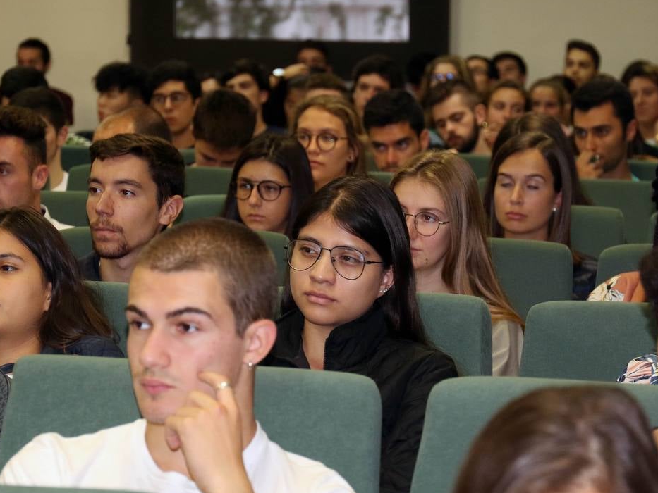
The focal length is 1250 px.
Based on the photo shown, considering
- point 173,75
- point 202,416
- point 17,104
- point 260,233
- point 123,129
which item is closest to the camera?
point 202,416

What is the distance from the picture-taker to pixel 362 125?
6.64 meters

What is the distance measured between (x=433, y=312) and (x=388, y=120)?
9.58ft

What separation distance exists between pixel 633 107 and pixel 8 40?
6653mm

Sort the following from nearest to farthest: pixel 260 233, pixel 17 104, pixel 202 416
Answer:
pixel 202 416
pixel 260 233
pixel 17 104

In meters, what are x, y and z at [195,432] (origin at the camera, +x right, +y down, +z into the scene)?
(-0.19, 0.26, 1.75)

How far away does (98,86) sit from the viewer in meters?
7.80

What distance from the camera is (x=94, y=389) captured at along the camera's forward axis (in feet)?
7.21

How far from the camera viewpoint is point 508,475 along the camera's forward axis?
44.9 inches

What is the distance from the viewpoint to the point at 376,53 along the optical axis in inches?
413

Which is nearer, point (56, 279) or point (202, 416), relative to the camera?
point (202, 416)

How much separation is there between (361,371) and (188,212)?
192 centimetres

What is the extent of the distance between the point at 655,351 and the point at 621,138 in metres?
3.30

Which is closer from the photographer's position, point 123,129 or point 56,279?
point 56,279

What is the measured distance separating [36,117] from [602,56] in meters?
7.05

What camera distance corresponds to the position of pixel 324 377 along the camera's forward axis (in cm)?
214

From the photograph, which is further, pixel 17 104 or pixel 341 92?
pixel 341 92

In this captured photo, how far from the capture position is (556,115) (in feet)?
25.1

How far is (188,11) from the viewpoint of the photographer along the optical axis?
34.7ft

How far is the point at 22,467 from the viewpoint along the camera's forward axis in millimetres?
1874

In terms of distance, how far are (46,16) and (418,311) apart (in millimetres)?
8765

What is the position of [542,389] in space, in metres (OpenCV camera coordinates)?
(0.21, 0.14, 1.24)

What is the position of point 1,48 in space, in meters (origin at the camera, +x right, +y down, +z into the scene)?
(-2.82, -1.70, 10.96)
